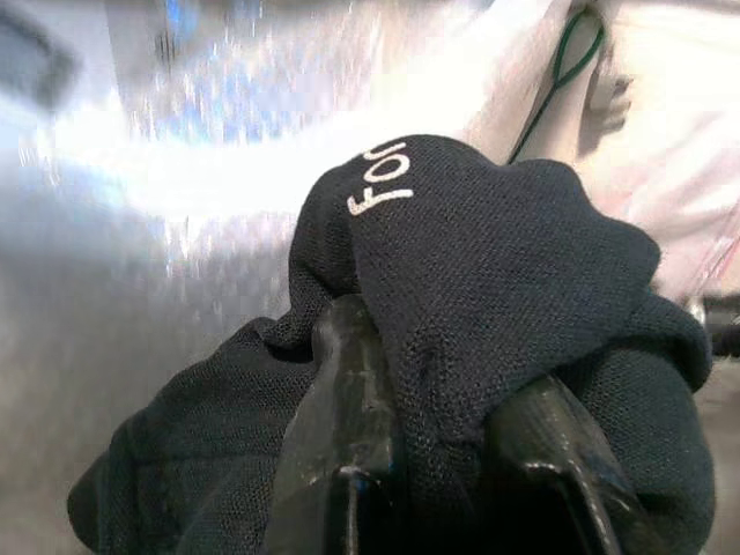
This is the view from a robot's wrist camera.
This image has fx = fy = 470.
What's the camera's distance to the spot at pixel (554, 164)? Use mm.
approximately 92 millimeters
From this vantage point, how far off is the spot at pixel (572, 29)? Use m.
approximately 0.427 meters
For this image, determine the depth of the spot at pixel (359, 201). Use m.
approximately 0.090 meters
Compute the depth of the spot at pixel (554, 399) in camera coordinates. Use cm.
approximately 6.2 centimeters
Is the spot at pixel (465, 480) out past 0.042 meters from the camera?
yes
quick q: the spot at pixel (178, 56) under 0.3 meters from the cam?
yes
